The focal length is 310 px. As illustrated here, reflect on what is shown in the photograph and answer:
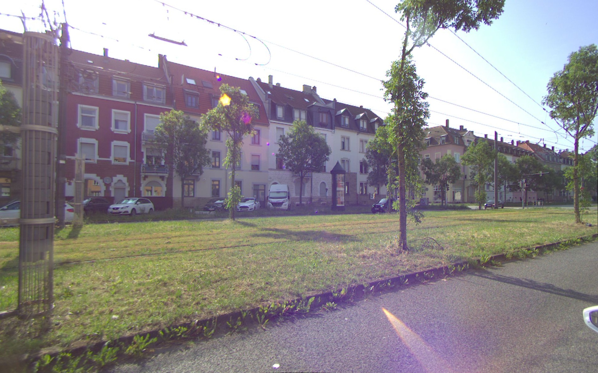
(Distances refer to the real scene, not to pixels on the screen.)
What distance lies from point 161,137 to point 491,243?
2683 centimetres

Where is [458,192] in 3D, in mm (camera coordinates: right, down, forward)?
(35019, 852, 68329)

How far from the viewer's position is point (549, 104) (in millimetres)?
15018

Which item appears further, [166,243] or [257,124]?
[257,124]

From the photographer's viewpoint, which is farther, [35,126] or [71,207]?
[71,207]

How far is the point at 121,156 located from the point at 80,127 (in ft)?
22.1

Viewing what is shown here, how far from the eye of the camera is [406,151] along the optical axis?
7298 mm

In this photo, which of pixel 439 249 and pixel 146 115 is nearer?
pixel 439 249

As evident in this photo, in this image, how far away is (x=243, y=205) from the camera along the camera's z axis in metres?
28.1

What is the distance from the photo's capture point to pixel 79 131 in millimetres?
29612

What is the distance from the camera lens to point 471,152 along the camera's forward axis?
31.2 m

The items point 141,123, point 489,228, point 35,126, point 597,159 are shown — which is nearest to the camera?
point 35,126

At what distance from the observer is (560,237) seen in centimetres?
924

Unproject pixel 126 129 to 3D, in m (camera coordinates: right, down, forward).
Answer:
(-18.14, -5.92, 31.77)

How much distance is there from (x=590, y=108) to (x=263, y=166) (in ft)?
106

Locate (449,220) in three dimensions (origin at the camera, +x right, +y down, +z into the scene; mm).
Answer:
(7299, 1493, 15122)

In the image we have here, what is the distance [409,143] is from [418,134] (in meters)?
0.50

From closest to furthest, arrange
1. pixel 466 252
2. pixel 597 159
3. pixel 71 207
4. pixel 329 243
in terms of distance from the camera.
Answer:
pixel 466 252, pixel 329 243, pixel 71 207, pixel 597 159

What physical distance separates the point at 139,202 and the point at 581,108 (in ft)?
88.6

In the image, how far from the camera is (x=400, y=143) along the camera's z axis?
7323mm

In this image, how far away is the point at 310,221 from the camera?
14.7 meters

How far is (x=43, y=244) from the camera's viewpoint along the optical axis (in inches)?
319

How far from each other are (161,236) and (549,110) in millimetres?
18546
